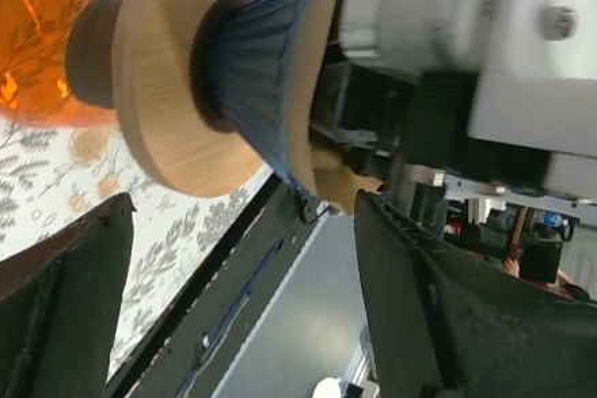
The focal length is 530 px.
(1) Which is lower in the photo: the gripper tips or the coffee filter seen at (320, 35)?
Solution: The gripper tips
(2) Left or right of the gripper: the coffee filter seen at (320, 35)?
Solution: Right
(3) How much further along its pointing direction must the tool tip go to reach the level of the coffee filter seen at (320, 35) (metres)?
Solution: 0.049 metres
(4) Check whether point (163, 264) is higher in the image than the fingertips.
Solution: No
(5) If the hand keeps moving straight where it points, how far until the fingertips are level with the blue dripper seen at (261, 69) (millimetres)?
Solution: 52 millimetres
